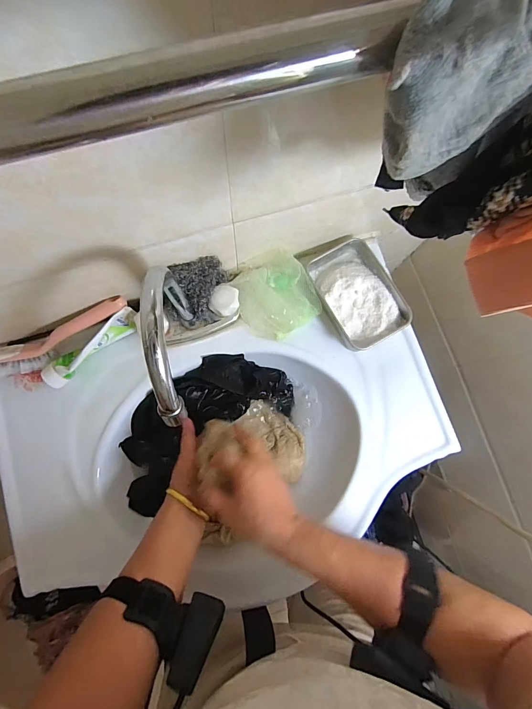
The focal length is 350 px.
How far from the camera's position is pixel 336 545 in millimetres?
324

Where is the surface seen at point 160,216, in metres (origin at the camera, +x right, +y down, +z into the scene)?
(-0.099, -0.129, 0.329)

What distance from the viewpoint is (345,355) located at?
0.510 meters

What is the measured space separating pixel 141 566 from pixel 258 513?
13.2 cm

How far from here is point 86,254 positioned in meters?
0.351

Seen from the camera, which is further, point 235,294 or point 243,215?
point 235,294

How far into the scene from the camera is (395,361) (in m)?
0.509

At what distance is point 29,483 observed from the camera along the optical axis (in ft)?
1.521

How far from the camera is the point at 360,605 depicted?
11.82 inches

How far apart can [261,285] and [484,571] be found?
3.034ft

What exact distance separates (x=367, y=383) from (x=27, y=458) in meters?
0.478

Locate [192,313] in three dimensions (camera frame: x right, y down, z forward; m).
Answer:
(-0.095, -0.053, 0.453)

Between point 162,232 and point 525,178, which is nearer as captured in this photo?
point 525,178

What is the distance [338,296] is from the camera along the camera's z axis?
1.670 ft

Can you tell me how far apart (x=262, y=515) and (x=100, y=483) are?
26.0cm

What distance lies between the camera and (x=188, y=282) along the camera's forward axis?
43.6cm

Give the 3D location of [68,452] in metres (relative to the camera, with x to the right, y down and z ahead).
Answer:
(-0.270, 0.134, 0.479)

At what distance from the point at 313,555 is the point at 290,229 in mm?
362

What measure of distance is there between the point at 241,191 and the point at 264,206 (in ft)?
0.144

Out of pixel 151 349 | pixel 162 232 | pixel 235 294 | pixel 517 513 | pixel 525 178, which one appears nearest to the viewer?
pixel 525 178

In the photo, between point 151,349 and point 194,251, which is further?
point 194,251

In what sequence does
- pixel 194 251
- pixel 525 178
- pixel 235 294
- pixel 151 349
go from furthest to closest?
pixel 235 294, pixel 194 251, pixel 151 349, pixel 525 178

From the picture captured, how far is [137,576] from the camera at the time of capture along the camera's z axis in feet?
1.115
